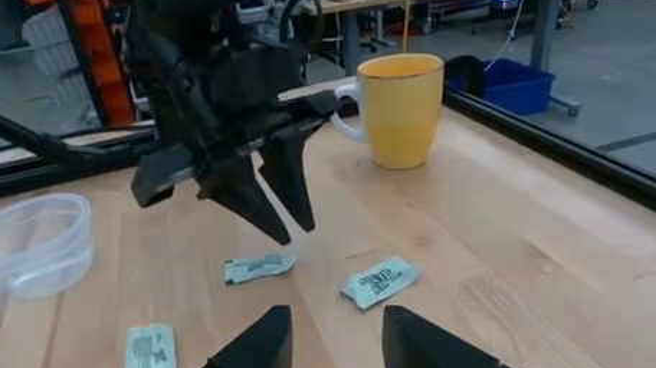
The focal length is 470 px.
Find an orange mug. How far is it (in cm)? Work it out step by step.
Location: (399, 111)
Edge pixels: (383, 167), (390, 56)
Size in pixels = sqrt((390 - 383)**2 + (167 - 56)**2) = 111 px
Actual size ~ 11.4 cm
Distance = focal length * actual size / size in pixels = 470 * 11.4 / 111 = 48.3 cm
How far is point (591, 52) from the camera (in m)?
3.290
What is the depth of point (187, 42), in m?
0.317
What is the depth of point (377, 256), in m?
0.375
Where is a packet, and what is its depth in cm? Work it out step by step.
Location: (258, 268)
Edge pixels: (224, 273), (294, 263)
Size in pixels = sqrt((294 - 224)**2 + (273 - 263)**2) = 71 px
Actual size ~ 5.8 cm
Distance = focal length * actual size / size in pixels = 470 * 5.8 / 71 = 38.4 cm
